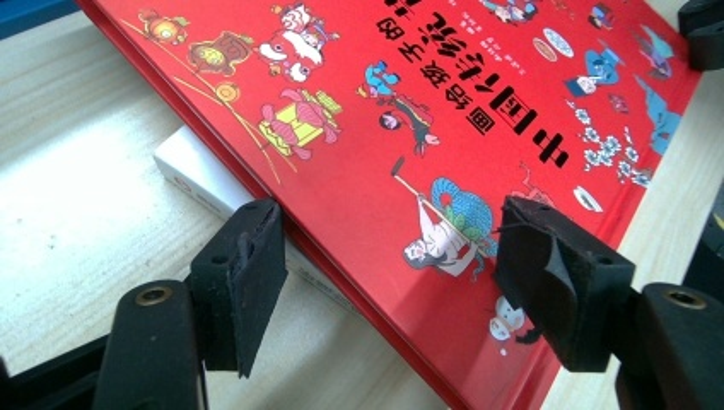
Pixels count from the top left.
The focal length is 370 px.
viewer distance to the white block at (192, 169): 96 mm
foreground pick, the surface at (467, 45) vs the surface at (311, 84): The surface at (311, 84)
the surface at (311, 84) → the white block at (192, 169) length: 41 mm
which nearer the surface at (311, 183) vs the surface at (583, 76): The surface at (311, 183)
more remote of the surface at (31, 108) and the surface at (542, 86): The surface at (542, 86)
